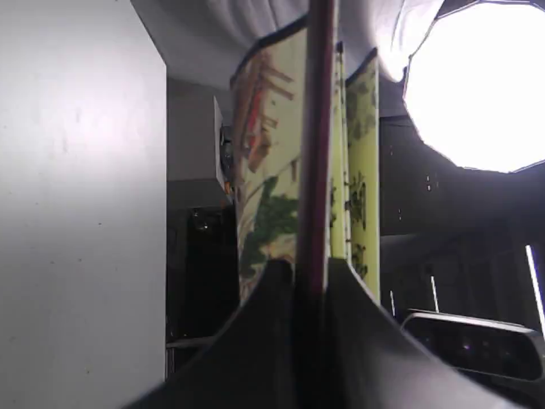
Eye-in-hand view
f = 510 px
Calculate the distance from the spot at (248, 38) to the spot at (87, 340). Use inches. I'd say 74.1 inches.
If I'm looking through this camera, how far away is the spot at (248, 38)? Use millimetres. Roughly 2095 millimetres.
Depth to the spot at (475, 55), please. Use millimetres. Roughly 2834 millimetres from the viewpoint.
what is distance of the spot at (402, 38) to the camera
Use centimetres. The depth is 235.3 centimetres.
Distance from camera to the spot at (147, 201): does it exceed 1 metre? No.
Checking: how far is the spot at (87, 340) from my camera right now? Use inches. Maybe 15.2 inches.
